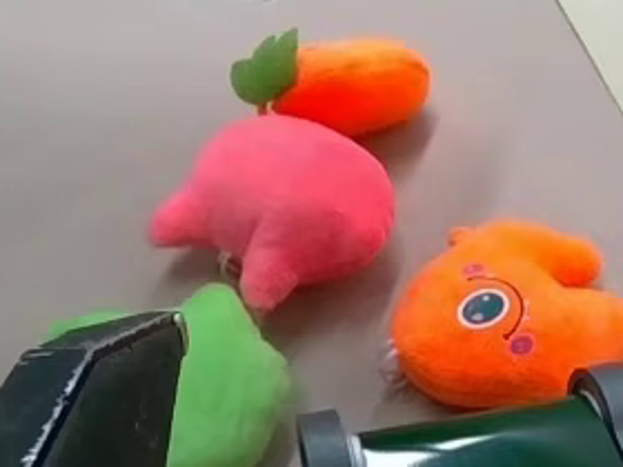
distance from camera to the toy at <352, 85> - 0.411 m
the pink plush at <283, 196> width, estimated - 0.085 m
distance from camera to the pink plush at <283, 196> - 0.356 m
